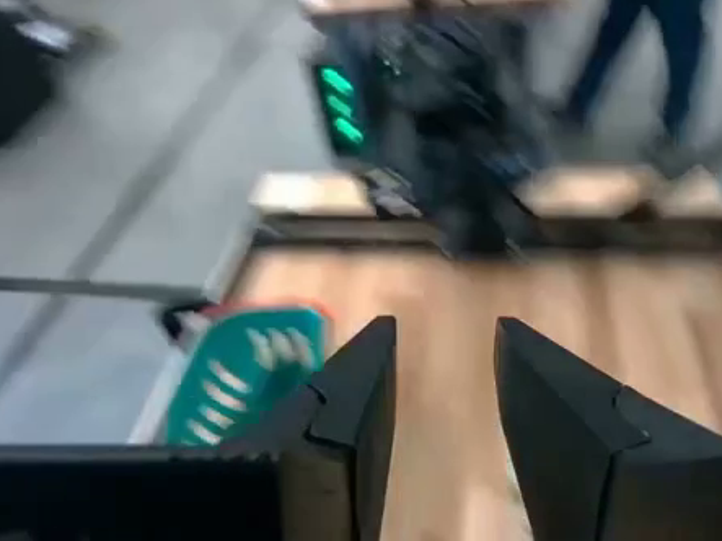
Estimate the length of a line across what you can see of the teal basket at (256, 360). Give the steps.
Physical span ≈ 20.1 cm
Opposite edges: (166, 427), (311, 308)
Apparent span = sqrt((311 - 166)^2 + (427 - 308)^2) = 188 px
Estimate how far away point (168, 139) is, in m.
2.865
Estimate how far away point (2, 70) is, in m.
2.917
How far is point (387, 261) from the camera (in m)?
0.808
